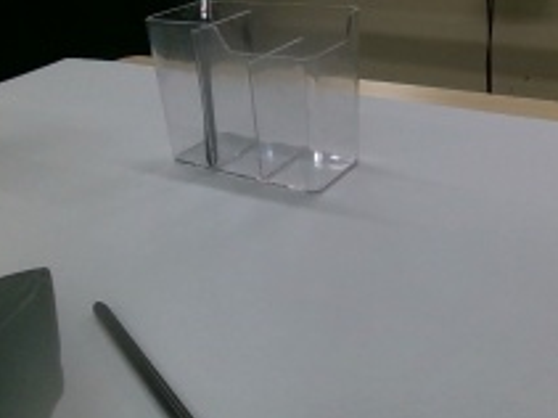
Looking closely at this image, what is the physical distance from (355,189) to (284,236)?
6.8cm

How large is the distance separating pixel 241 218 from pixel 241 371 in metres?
0.127

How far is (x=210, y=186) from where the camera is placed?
1.262 feet

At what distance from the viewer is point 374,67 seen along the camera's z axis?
1.660 meters

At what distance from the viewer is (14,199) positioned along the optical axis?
39.5cm

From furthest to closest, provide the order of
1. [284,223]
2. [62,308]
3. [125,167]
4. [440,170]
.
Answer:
[125,167]
[440,170]
[284,223]
[62,308]

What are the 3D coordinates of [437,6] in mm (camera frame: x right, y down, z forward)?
(403, -512, 1494)

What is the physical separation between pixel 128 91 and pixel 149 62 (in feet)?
0.588

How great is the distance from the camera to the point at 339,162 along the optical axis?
37.3 centimetres

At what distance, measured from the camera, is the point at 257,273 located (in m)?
0.293

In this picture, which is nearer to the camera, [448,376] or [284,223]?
[448,376]

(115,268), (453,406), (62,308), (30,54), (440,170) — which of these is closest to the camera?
(453,406)

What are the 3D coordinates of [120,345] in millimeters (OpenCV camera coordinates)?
(-70, 60, 248)

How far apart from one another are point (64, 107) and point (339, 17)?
0.322 metres

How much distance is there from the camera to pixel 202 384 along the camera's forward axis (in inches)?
9.01

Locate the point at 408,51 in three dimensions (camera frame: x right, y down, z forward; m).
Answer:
(0.350, -0.423, 1.585)

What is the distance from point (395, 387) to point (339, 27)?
0.735 ft

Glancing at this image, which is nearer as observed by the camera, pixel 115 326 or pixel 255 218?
pixel 115 326

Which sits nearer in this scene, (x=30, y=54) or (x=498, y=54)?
(x=30, y=54)

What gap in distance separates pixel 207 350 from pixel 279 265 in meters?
0.068

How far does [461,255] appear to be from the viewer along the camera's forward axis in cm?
29.1

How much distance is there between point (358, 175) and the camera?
1.238ft

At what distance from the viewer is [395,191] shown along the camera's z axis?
0.356 m
